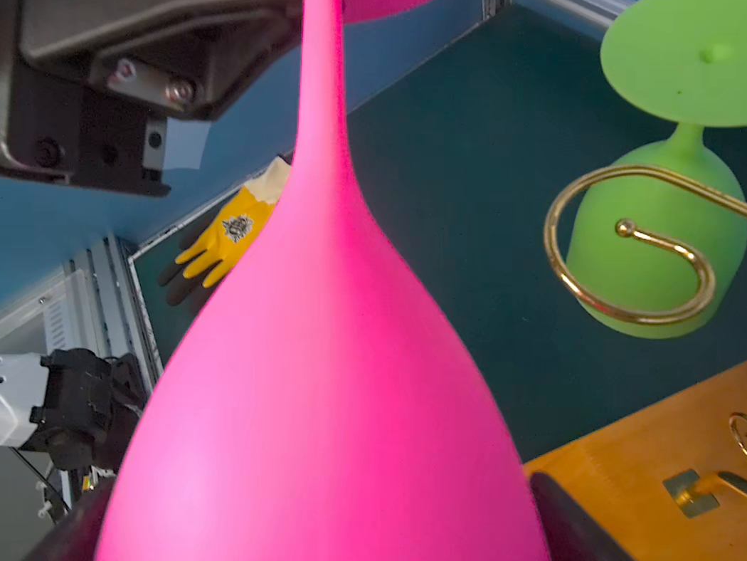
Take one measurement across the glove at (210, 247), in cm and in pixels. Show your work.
Physical size ≈ 25.5 cm
Edge pixels: (167, 301), (282, 158)
Size in pixels = √((282 − 167)² + (301 − 158)²) = 184 px
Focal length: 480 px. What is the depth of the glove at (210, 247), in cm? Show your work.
Depth = focal length × physical size / size in pixels = 480 × 25.5 / 184 = 66.5 cm
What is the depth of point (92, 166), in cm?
15.3
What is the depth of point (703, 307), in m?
0.14
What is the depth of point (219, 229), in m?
0.67
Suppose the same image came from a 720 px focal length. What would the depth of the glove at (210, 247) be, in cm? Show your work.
Depth = focal length × physical size / size in pixels = 720 × 25.5 / 184 = 99.8 cm
